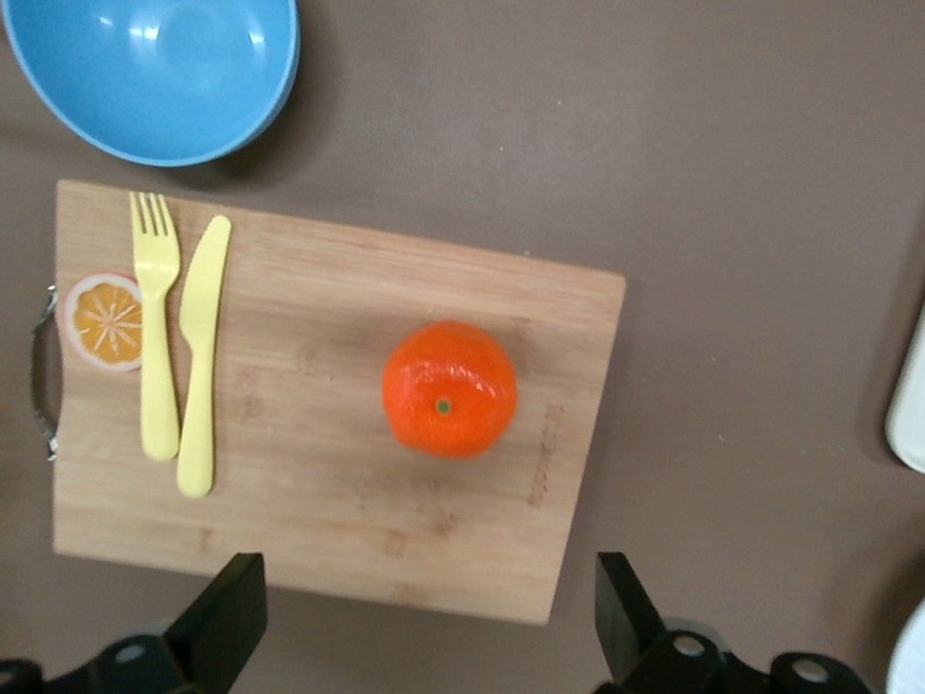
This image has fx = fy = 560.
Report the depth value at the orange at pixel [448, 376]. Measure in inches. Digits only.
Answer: 11.1
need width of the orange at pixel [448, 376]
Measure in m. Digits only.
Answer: 0.071
